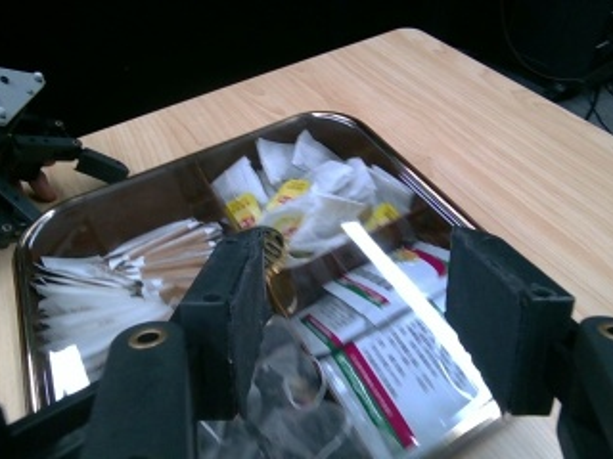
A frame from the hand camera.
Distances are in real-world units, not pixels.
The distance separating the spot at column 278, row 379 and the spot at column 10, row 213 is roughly 0.235 m.
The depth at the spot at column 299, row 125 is 0.337 m.
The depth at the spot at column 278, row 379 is 0.203 m.
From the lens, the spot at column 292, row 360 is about 0.207 m away.
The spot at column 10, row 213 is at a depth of 0.301 m.
